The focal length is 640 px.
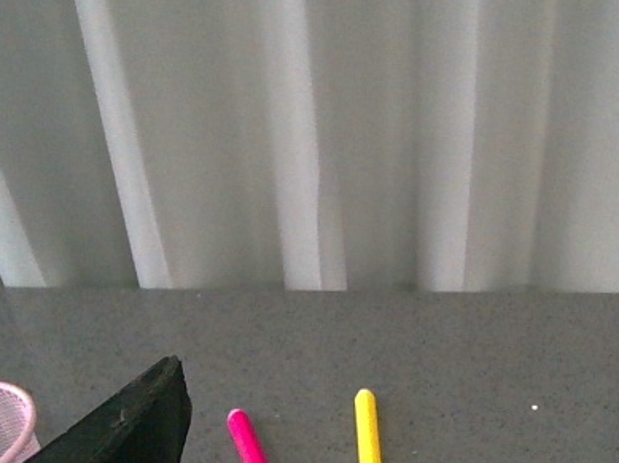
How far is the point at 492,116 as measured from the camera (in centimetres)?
55.3

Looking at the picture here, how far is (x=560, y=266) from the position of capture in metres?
0.641

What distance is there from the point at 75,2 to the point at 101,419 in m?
0.583

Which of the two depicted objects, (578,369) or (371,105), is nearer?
(578,369)

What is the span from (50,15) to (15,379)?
0.324m

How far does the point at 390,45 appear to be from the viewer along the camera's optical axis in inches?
22.08

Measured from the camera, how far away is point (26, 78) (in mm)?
616

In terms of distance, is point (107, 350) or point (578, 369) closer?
point (578, 369)

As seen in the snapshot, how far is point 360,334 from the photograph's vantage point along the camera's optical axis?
0.581 metres

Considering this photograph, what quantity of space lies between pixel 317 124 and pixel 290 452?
273 mm

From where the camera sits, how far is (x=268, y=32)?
547 mm

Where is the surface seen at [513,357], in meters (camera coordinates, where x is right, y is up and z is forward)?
(0.177, -0.110, 0.534)

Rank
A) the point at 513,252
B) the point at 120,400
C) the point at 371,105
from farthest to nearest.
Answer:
1. the point at 513,252
2. the point at 371,105
3. the point at 120,400

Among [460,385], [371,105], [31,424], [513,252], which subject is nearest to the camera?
[31,424]

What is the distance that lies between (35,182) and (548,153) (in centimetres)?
50.1

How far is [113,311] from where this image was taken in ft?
2.114

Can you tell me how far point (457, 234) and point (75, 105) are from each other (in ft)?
1.297

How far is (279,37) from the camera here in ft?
1.758

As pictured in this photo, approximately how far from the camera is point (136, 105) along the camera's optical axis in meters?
0.575

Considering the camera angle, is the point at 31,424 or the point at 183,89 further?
the point at 183,89

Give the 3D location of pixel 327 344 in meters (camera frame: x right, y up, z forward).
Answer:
(0.017, -0.102, 0.574)

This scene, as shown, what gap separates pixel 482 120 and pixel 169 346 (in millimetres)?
348

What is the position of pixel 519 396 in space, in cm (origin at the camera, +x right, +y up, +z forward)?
(16.9, -13.3, 49.1)
